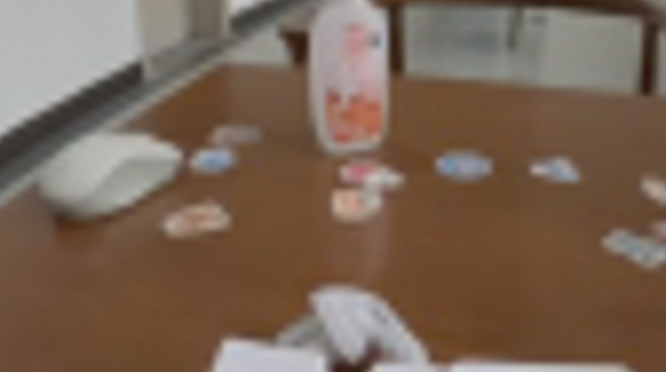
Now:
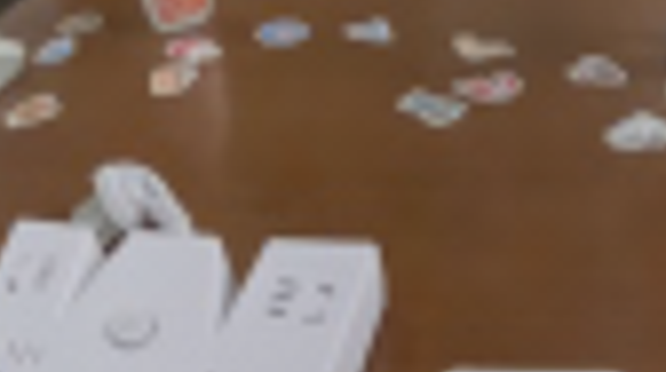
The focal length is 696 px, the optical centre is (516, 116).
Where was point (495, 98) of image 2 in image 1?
out of view
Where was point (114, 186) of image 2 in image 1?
[338, 311]
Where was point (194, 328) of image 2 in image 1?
out of view
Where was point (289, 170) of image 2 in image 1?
[508, 305]
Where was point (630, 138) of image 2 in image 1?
out of view
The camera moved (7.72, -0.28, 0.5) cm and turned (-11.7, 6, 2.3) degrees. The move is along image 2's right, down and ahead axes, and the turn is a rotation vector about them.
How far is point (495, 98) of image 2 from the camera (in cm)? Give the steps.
In image 1: out of view, so can't triangulate
Depth by eye ≈ 41.0 cm
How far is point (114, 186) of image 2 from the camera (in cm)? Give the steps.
In image 1: (338, 311)
Lens distortion: too large to triangulate
Depth by eye ≈ 26.3 cm
